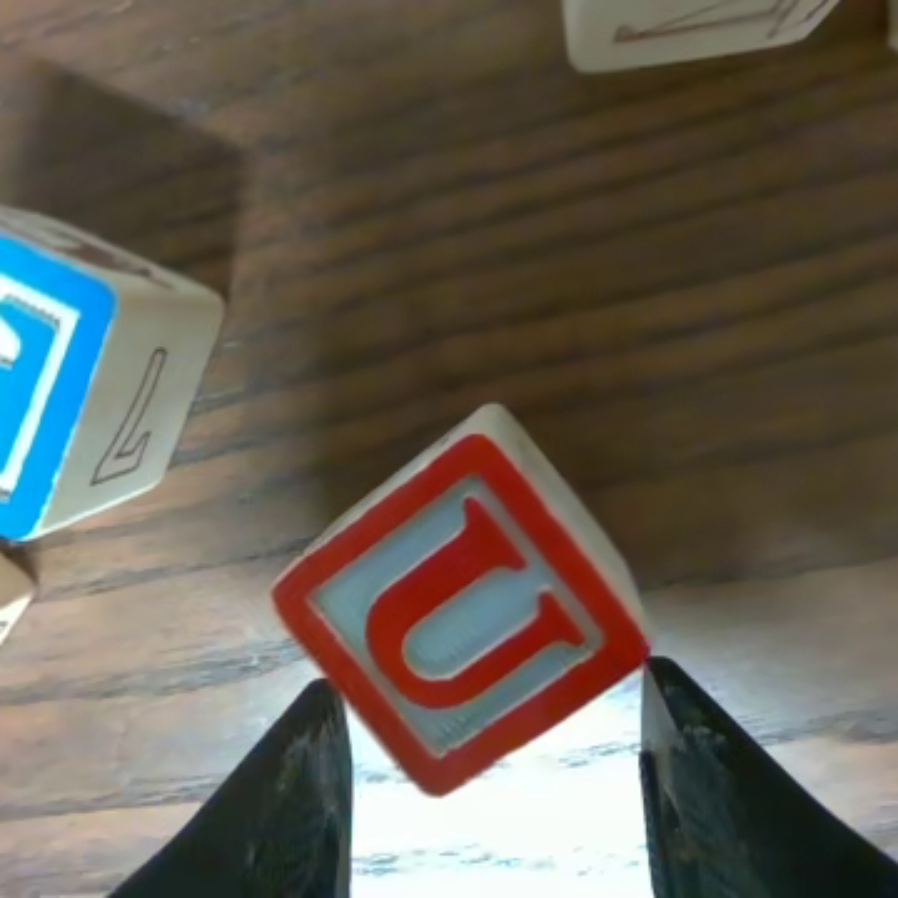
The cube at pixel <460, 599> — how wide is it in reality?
Somewhere near 31 millimeters.

